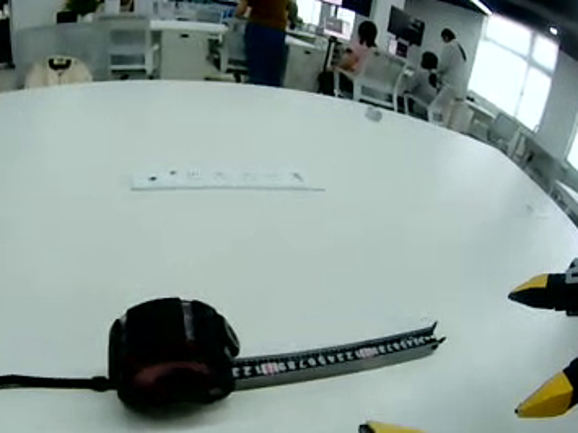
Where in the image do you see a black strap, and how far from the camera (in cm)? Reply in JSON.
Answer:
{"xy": [8, 384], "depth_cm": 17.4}

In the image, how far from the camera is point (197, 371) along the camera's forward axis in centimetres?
19.8

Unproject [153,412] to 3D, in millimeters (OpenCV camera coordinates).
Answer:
(-92, 144, 208)

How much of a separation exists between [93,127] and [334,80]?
287.9 centimetres

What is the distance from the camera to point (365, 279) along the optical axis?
404mm

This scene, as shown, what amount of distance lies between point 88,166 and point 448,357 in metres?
0.542

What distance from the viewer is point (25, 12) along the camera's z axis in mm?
3390

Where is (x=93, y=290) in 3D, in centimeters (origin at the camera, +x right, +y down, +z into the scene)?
(-17.9, 6.8, 27.7)

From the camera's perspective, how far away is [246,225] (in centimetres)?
42.1

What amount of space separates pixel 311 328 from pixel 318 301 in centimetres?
3.6

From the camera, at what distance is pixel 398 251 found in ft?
1.557

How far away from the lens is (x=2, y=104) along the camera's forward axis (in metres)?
0.598

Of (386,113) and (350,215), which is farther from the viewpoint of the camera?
(386,113)

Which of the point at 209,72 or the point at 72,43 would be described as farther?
the point at 209,72

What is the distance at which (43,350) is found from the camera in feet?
0.690

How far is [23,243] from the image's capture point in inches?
11.51

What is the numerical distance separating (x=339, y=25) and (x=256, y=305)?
381.4cm

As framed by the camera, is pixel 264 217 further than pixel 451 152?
No
